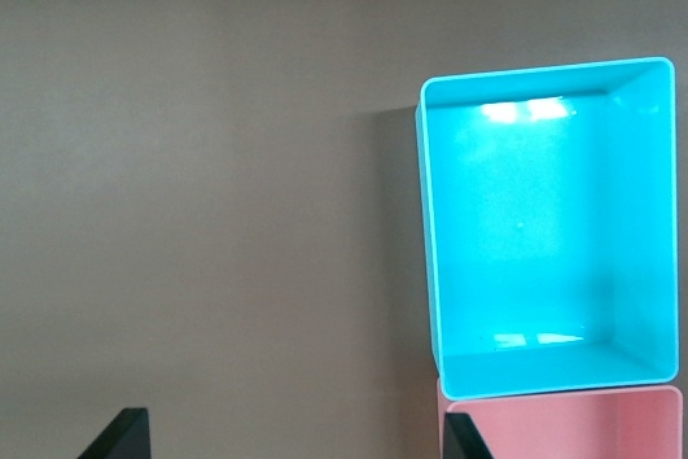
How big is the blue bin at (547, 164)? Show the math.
True size ≈ 32.2 cm
Opposite edges: (543, 69), (566, 389)
Size in the image = √((566 − 543)² + (389 − 69)²) = 321 px
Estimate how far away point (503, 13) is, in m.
0.564
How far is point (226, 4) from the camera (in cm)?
56.7
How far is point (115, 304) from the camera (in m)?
0.606
